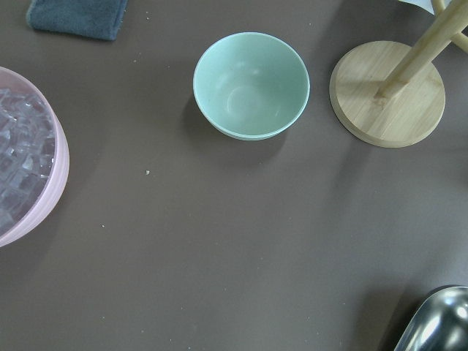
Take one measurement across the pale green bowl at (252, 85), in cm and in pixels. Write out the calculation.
Real size ≈ 13.2 cm
Edge pixels: (212, 46), (290, 124)
Apparent size = sqrt((290 - 212)^2 + (124 - 46)^2) = 110 px
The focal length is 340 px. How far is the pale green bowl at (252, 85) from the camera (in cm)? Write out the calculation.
Distance from the camera = focal length * real size / apparent size = 340 * 13.2 / 110 = 40.8 cm
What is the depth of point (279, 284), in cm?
38.9
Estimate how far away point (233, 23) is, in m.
0.475
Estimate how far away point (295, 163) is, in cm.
42.6
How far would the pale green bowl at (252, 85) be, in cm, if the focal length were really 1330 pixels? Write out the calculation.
Distance from the camera = focal length * real size / apparent size = 1330 * 13.2 / 110 = 159.6 cm
